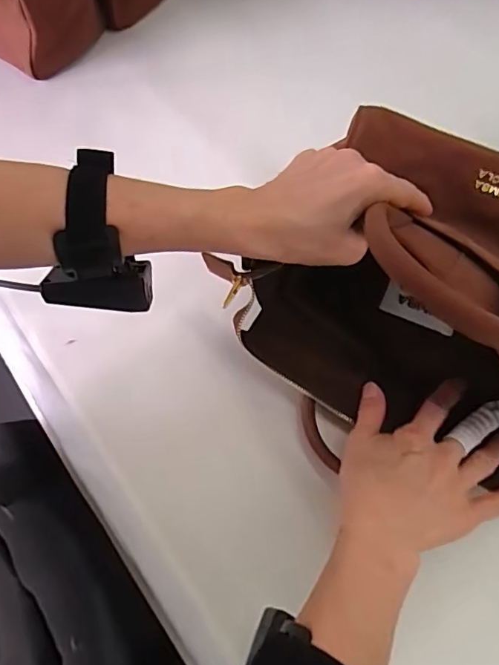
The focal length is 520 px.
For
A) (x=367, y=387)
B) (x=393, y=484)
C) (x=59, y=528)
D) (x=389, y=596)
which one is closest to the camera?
(x=389, y=596)

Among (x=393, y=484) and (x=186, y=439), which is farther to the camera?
(x=186, y=439)

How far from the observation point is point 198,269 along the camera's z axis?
0.437 meters

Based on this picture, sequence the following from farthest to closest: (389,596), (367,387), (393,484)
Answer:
(367,387), (393,484), (389,596)

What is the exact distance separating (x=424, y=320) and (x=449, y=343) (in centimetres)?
2.6

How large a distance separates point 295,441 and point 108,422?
156 millimetres

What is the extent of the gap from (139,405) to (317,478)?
0.156m

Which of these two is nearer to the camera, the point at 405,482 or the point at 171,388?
the point at 405,482

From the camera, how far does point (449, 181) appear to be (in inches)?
15.27

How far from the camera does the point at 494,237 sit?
40.7 cm

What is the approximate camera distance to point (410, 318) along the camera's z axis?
1.449ft

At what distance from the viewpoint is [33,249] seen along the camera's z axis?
0.925 feet

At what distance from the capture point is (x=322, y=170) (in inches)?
12.14

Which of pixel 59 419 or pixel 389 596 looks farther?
pixel 59 419

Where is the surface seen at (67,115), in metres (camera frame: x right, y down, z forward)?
(-0.216, -0.259, 0.571)

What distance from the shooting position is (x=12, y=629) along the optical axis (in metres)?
0.313

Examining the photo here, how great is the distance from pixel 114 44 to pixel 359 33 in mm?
301

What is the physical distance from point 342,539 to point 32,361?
295 millimetres

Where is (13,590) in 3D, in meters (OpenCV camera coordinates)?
(-0.147, 0.157, 0.330)

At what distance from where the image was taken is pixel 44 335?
1.485 ft

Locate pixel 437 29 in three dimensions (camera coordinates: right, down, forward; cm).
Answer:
(23.4, -38.2, 62.0)

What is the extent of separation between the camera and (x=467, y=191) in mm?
390

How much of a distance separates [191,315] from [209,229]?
0.163 metres
